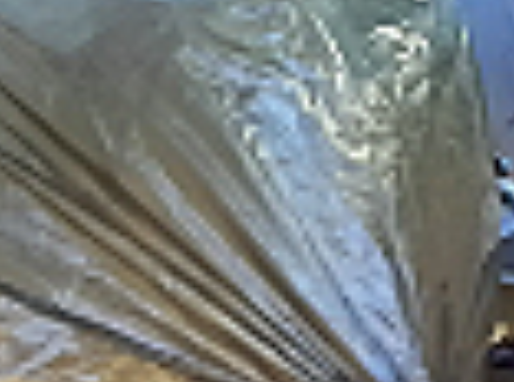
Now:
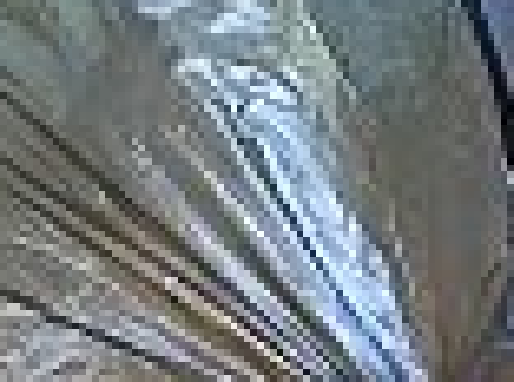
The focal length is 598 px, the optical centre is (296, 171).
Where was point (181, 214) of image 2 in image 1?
moved
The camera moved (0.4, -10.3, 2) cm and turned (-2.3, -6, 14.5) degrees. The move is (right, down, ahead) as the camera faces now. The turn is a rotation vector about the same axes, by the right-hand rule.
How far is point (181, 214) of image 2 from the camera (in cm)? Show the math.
Same point in image 1: it moved, so can't triangulate
Estimated depth ~ 13.4 cm
